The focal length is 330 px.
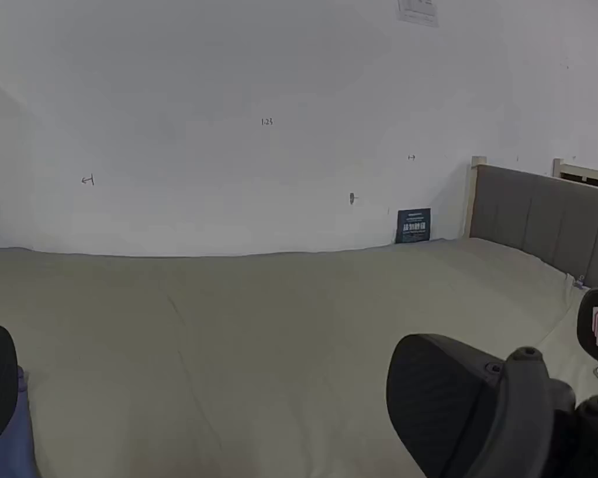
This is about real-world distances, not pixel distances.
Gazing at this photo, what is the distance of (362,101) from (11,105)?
4.375 ft

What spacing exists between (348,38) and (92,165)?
1.062m

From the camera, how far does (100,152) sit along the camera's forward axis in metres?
0.967

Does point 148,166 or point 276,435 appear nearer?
point 276,435

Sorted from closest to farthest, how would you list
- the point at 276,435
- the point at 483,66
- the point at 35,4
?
the point at 276,435 < the point at 35,4 < the point at 483,66

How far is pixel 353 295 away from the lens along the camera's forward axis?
36.01 inches

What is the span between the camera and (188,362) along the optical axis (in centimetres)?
58.8

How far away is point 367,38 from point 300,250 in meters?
0.858

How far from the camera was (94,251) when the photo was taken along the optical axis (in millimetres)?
1068

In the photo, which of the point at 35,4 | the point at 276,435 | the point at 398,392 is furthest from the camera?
the point at 35,4

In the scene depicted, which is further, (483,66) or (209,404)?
(483,66)

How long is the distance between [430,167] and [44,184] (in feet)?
5.072

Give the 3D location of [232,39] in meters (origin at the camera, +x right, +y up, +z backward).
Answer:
(-0.198, 0.681, -0.980)

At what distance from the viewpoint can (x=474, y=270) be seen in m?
1.055

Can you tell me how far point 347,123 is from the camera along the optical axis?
119.5cm

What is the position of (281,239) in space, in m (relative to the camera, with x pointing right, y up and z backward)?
(-0.065, -0.001, -1.257)

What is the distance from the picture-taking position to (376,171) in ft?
4.230

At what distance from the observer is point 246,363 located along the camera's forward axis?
0.614 meters

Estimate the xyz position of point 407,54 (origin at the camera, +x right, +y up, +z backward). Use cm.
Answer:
(48.6, 71.0, -118.5)

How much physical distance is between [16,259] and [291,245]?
39.96 inches

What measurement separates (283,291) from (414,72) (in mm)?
1003

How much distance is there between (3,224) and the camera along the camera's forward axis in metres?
0.925
